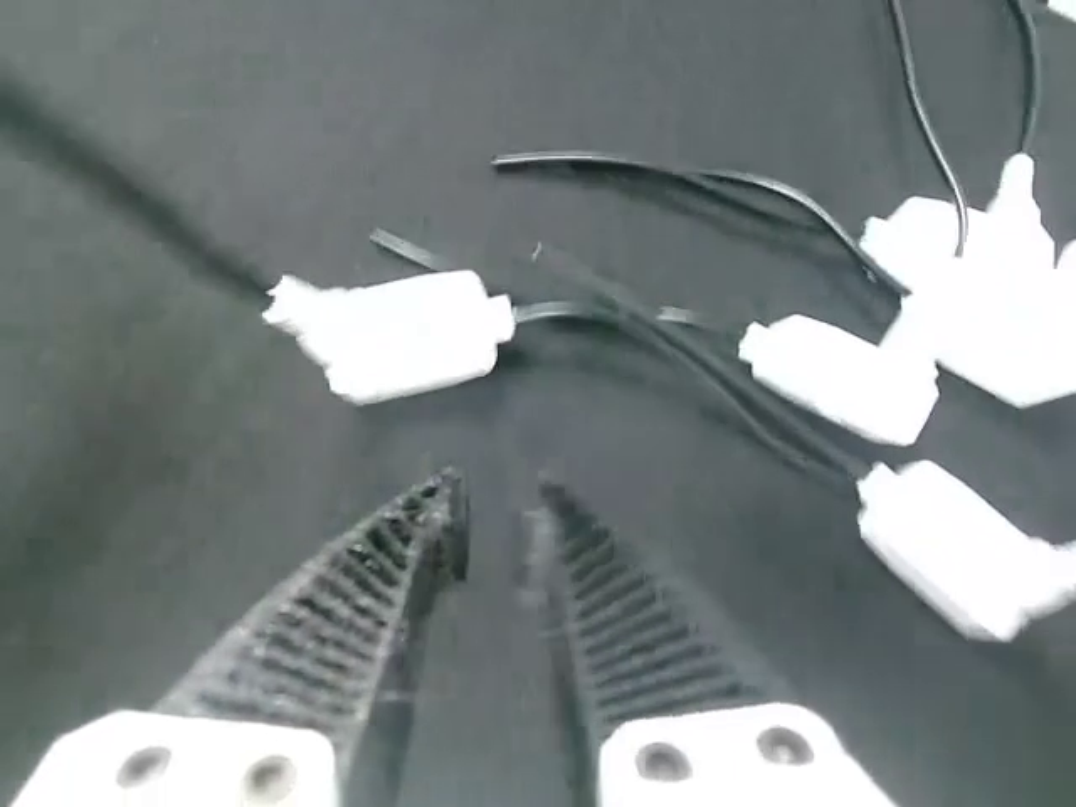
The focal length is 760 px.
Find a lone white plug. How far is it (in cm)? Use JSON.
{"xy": [395, 333], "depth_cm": 23.4}
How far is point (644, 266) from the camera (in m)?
0.260
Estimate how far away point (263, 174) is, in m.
0.263
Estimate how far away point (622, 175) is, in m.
0.268
